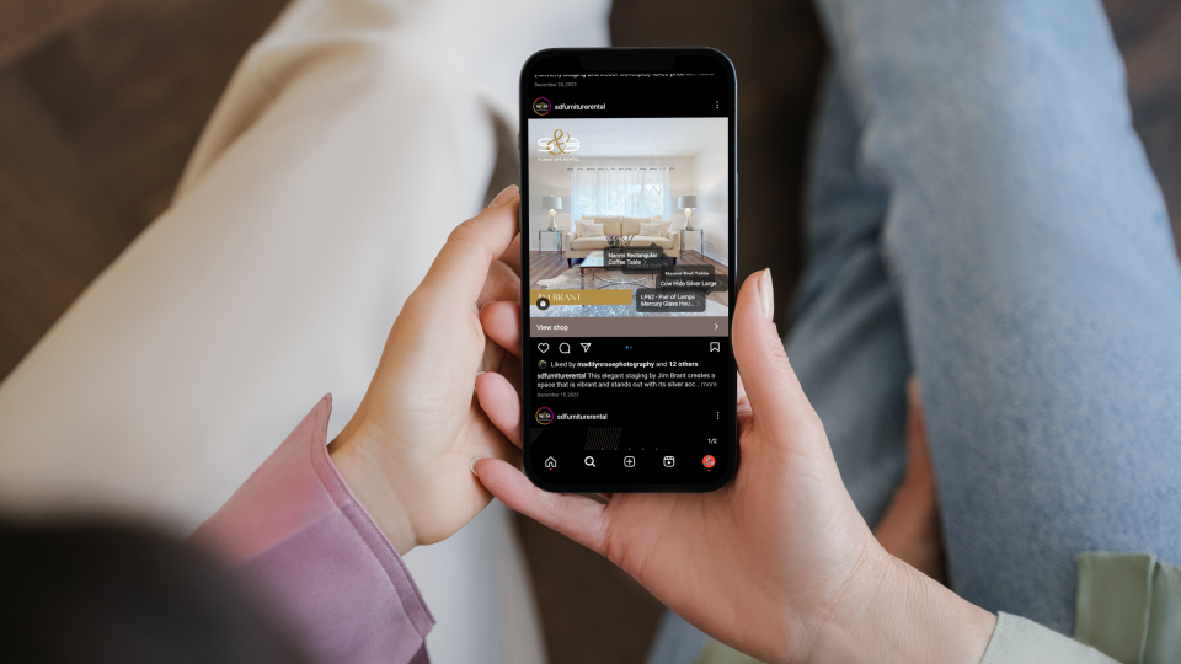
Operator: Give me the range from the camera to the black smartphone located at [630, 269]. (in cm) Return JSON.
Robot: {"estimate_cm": 21}
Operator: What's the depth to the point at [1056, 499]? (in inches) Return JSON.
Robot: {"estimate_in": 11}
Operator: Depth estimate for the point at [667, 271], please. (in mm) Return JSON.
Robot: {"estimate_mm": 210}
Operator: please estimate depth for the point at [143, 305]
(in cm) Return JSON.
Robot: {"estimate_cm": 29}
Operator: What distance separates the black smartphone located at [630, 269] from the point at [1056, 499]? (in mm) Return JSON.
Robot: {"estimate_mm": 222}
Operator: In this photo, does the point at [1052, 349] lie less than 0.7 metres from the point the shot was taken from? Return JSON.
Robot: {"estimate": true}
